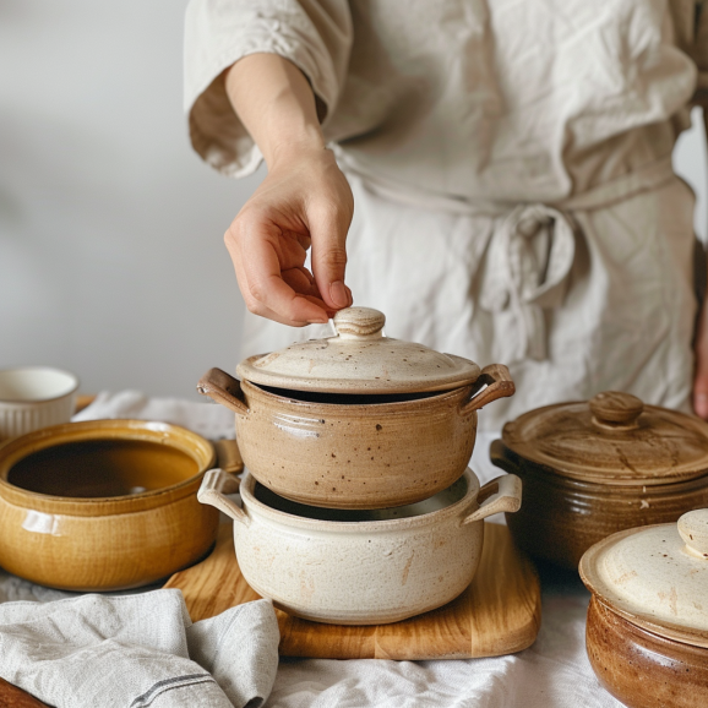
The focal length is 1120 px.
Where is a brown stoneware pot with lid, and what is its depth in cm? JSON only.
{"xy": [357, 415], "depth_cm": 86.5}
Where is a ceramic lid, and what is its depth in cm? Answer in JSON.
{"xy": [359, 361], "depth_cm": 88.6}
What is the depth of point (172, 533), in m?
0.983
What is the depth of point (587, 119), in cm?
132.6
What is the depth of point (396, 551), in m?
0.887
